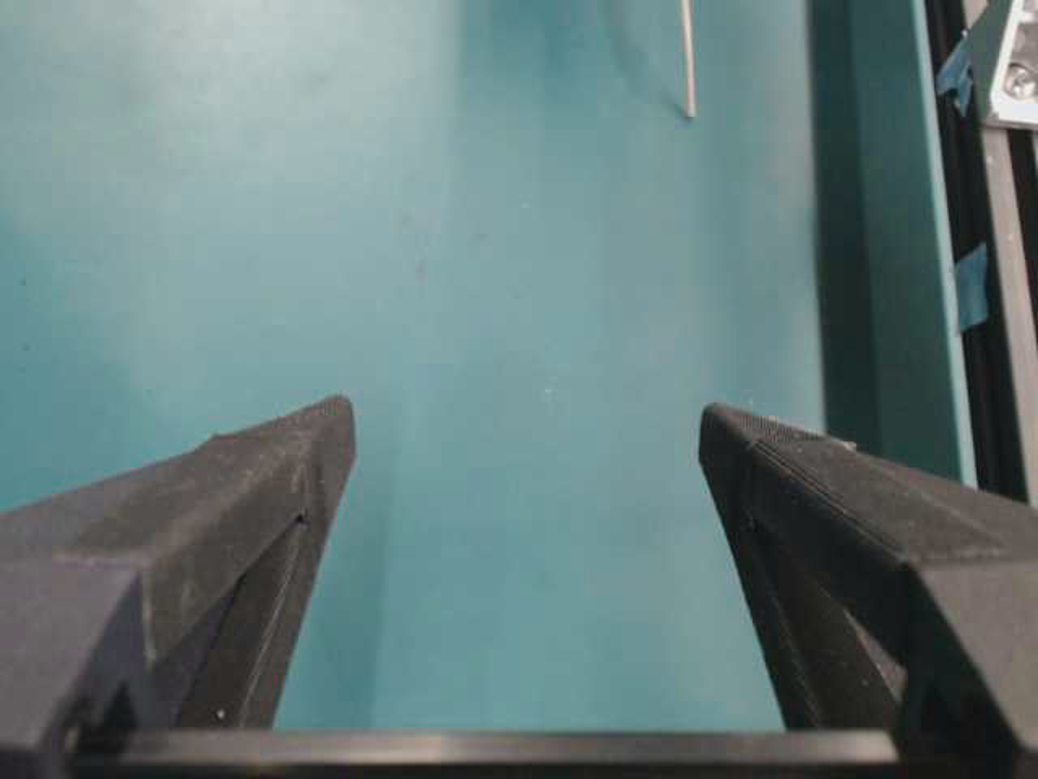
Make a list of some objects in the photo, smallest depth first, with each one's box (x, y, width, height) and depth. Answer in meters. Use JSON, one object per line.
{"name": "blue tape piece", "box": [955, 243, 34, 88], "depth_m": 0.238}
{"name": "blue tape piece", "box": [936, 37, 37, 80], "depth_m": 0.256}

